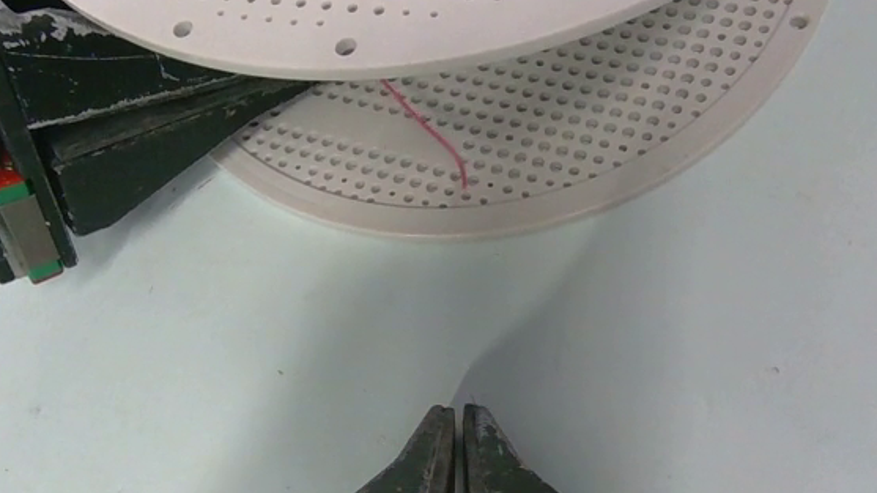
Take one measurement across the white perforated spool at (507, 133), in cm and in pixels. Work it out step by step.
Physical size ~ 13.7 cm
Edges: (276, 200), (801, 49)
Apparent size = sqrt((801 - 276)**2 + (200 - 49)**2) = 546 px
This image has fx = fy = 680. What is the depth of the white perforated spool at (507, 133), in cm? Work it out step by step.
Distance from the camera = focal length * physical size / apparent size = 680 * 13.7 / 546 = 17.1 cm
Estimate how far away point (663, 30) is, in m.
0.175
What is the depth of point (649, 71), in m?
0.172
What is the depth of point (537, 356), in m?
0.155
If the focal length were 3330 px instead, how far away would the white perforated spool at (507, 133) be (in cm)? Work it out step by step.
Distance from the camera = focal length * physical size / apparent size = 3330 * 13.7 / 546 = 83.6 cm
